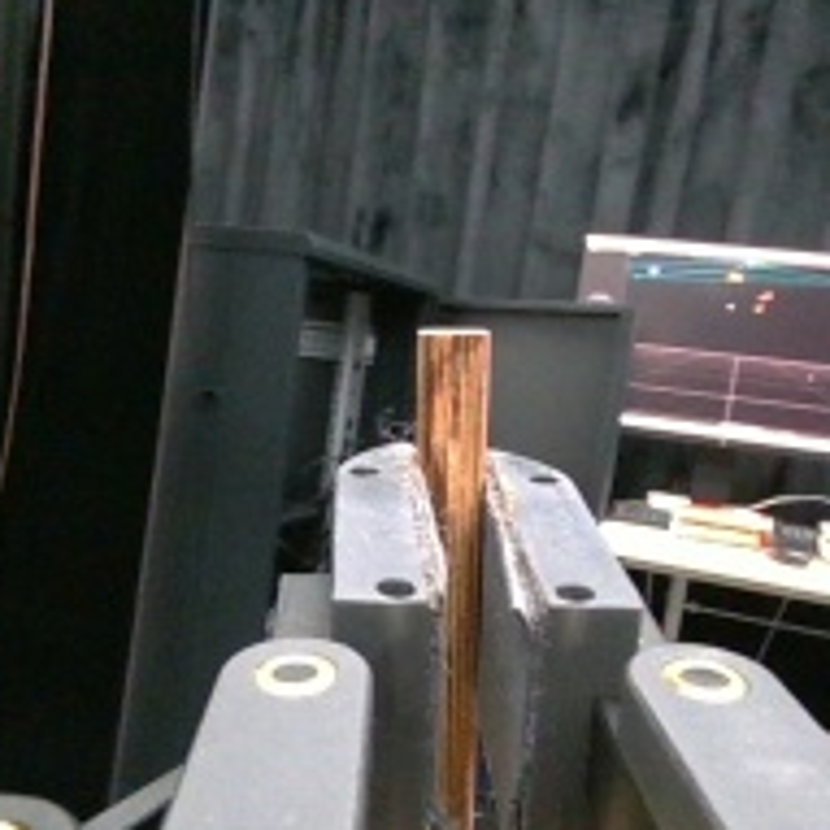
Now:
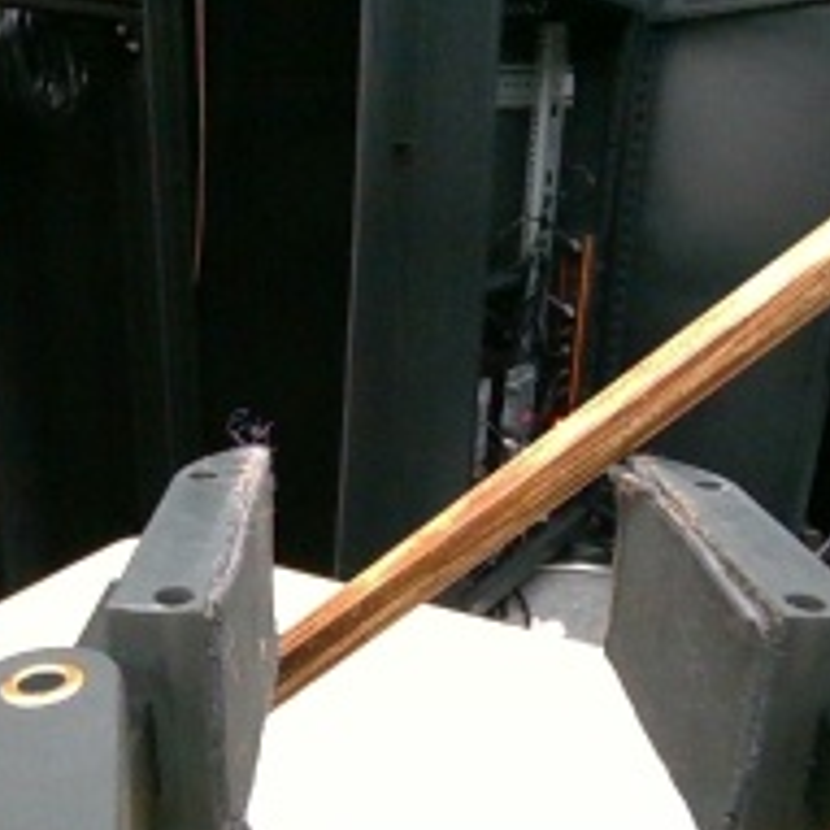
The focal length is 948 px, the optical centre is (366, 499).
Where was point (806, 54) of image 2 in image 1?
[562, 353]
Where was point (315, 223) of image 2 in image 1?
[119, 458]
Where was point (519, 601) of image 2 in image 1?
hidden
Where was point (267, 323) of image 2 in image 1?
[63, 546]
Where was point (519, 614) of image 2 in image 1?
out of view
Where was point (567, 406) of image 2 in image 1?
hidden
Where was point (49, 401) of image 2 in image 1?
out of view
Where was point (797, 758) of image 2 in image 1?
on the gripper
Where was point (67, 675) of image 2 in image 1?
on the gripper
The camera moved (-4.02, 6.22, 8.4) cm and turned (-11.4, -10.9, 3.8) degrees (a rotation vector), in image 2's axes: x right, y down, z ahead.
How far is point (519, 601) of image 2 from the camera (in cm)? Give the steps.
Match in image 1: hidden, so can't triangulate
Depth ≈ 189.2 cm
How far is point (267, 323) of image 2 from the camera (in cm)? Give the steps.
Match in image 1: (63, 546)
Lens distortion: small
Corrected for the turn = (63, 546) rotated by (11.4, 10.9, -3.8) degrees = (249, 371)
Parallax in y = 371 - 323 = 48 px
Pixels from centre = 371 - 499 = -128 px
Depth = (focal length · move down - pixels from centre · move ahead) / parallax = (948 · 6.22 - (-128) · 8.4) / 48 = (5896.56 - (-1075.2)) / 48 = 6971.76 / 48 = 145.2 cm
